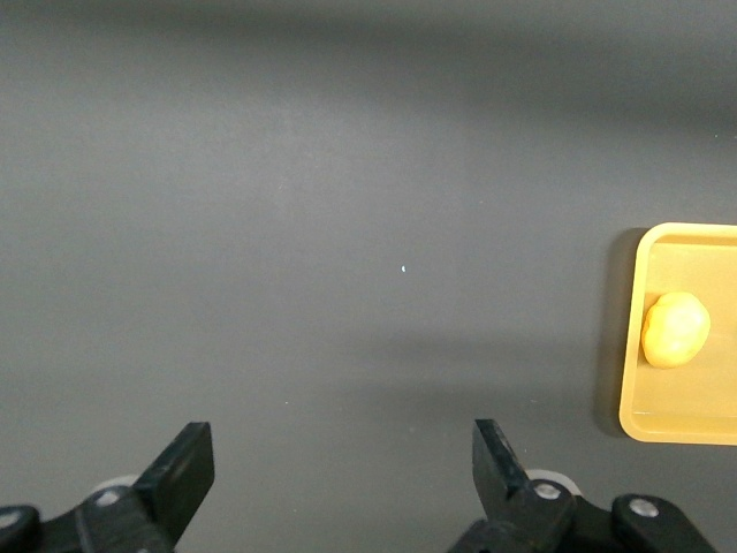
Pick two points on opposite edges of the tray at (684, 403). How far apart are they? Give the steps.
Real span ~ 26.4 cm
Edges: (678, 224), (678, 441)
Span in pixels = 441 - 224 = 217 px
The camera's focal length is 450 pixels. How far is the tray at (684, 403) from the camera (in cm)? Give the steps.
Depth = focal length * real span / span in pixels = 450 * 26.4 / 217 = 54.7 cm
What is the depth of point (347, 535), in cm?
56.5
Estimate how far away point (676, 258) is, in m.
0.53
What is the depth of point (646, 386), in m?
0.55
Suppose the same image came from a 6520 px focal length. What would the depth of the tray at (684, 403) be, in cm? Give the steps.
Depth = focal length * real span / span in pixels = 6520 * 26.4 / 217 = 793.2 cm
